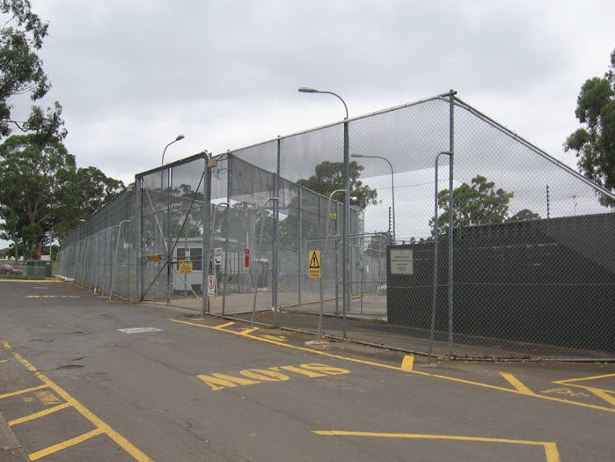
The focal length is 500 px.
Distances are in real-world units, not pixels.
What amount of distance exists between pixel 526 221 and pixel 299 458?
24.5 ft

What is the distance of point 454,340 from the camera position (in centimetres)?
1063

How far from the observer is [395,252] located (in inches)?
376

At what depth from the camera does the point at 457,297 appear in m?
11.3

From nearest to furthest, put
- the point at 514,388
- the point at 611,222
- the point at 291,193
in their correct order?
the point at 514,388
the point at 611,222
the point at 291,193

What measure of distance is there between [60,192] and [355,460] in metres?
64.4

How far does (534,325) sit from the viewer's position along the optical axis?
9955 mm

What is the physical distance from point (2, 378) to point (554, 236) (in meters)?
9.76

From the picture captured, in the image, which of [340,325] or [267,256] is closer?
[340,325]

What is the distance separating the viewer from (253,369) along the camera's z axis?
784 cm

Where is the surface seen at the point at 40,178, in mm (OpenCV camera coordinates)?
(-31363, -6214, 58208)

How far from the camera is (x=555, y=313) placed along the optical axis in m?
9.68

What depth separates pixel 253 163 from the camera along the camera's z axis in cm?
1411

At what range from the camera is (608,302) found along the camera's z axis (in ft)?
29.8

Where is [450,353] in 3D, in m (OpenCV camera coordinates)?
(2.55, 2.18, 8.87)

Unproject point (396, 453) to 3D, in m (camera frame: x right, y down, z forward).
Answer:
(0.78, 1.96, 4.37)

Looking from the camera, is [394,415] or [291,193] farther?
[291,193]

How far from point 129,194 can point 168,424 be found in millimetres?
18620

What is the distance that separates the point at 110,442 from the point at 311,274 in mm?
6539

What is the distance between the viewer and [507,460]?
424 centimetres

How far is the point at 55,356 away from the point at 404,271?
6428 mm

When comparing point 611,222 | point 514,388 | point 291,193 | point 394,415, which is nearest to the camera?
point 394,415

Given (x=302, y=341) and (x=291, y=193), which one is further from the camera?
(x=291, y=193)
